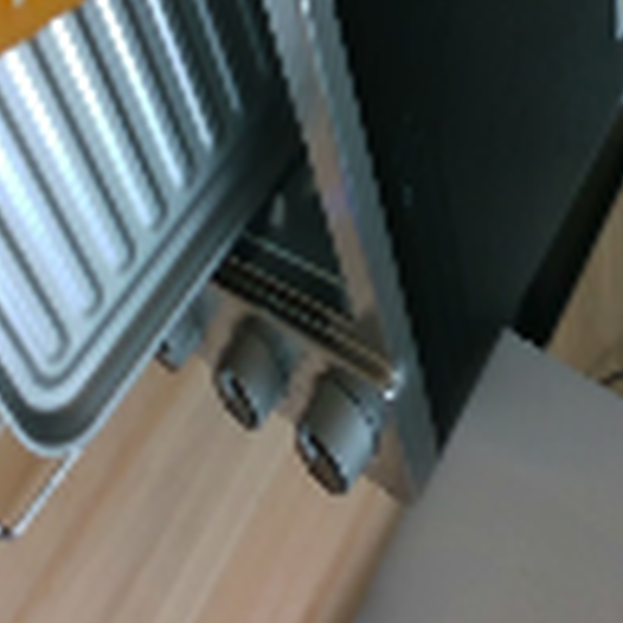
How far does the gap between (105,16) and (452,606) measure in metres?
0.536

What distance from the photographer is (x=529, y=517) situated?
2.451 ft

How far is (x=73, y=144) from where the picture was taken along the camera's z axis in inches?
12.96

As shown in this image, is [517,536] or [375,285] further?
[517,536]

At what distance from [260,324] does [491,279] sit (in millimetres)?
111

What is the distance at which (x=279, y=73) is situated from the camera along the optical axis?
0.401 metres

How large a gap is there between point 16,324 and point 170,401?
221mm

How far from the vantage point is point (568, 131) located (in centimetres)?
40.7

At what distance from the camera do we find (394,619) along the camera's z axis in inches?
28.97

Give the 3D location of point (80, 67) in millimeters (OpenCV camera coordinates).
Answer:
(-96, -76, 324)

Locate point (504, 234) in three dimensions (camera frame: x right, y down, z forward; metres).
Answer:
(0.090, -0.027, 0.376)

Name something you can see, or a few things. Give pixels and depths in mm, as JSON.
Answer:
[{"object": "ribbed silver pan", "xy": [73, 195], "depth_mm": 334}]

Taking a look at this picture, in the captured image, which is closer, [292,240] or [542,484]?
[292,240]

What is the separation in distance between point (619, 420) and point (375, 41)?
574 millimetres

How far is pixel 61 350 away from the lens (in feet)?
1.124

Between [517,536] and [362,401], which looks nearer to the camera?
[362,401]

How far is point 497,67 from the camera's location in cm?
34.5

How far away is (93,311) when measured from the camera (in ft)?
1.151
